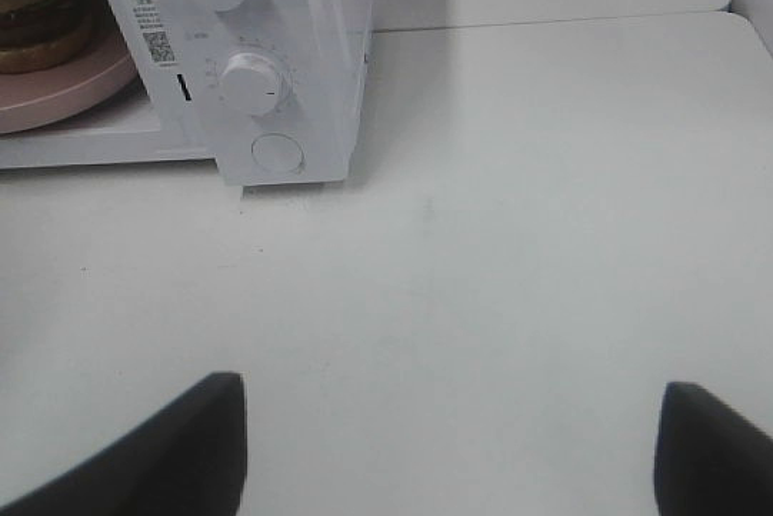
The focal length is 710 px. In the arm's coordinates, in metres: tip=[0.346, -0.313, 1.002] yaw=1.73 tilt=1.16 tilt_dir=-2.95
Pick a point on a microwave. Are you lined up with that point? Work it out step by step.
Microwave: pixel (230, 60)
Where the gripper would land if lowered straight down: below the image
Offset right in the image ~ -0.143 m
Offset up in the image ~ 0.331 m
Image right, in the arm's axes = (cos(yaw), sin(yaw)) = (cos(1.73), sin(1.73)) = (-0.159, 0.987)
Image up, in the arm's axes = (-sin(yaw), cos(yaw)) = (-0.987, -0.159)
Move = offset right * image right + offset up * image up = -0.143 * (-0.159, 0.987) + 0.331 * (-0.987, -0.159) = (-0.304, -0.194) m
Target = tip + move = (0.346, -0.313) + (-0.304, -0.194) = (0.042, -0.507) m
Distance to move = sqrt((-0.304)**2 + (-0.194)**2) = 0.361 m
Lined up (within 0.02 m)? 0.361 >= 0.02, so no
